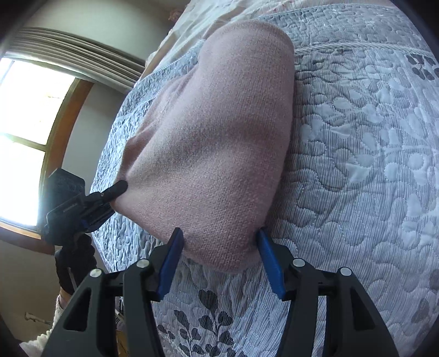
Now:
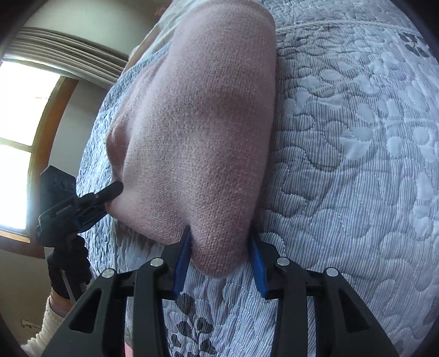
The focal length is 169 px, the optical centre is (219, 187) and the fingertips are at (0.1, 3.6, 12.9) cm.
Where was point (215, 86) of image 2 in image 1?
[243, 113]
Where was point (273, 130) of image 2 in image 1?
[291, 152]
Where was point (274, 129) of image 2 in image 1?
[291, 152]
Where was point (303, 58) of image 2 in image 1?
[318, 84]
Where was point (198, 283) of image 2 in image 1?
[221, 281]
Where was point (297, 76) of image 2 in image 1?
[313, 103]
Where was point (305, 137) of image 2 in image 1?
[318, 162]
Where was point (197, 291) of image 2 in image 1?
[220, 289]
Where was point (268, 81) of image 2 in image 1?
[287, 109]
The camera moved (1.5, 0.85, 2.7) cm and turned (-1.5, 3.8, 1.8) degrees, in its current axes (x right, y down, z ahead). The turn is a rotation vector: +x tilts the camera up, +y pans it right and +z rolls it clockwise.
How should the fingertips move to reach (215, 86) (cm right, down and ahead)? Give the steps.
Same point in image 1: (243, 113)
Lens distortion: too large to triangulate
Depth ~ 9.9 cm
Right of the camera ~ -0.3 cm
Down from the camera ~ -6.8 cm
From the fingertips = (right, down, depth) - fingertips = (-0.3, -6.8, 9.9) - (0.1, 3.6, 12.9) = (-0.4, -10.4, -3.0) cm
Between the fingers? no
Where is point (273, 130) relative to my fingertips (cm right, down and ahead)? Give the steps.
Same point in image 1: (291, 152)
Lens distortion: too large to triangulate
Depth ~ 13.2 cm
Right of the camera ~ 4.6 cm
Down from the camera ~ -4.8 cm
From the fingertips = (right, down, depth) - fingertips = (4.6, -4.8, 13.2) - (0.1, 3.6, 12.9) = (4.5, -8.4, 0.3) cm
Between the fingers? no
